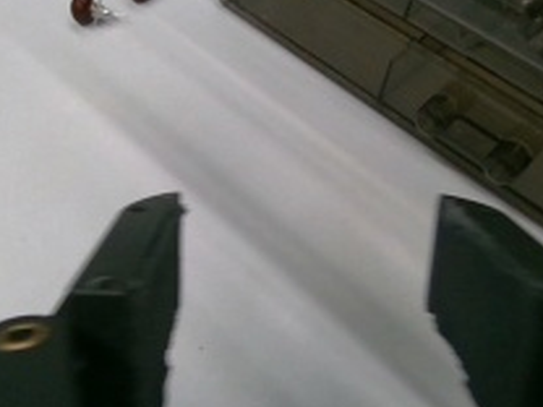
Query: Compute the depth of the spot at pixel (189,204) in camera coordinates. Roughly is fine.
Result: 18 centimetres
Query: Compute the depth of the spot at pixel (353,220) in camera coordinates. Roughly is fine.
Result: 18 centimetres
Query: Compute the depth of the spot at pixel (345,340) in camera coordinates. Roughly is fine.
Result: 16 centimetres
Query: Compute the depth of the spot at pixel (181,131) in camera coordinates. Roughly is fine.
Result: 19 centimetres
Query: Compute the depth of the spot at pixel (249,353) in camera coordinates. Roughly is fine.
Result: 15 centimetres
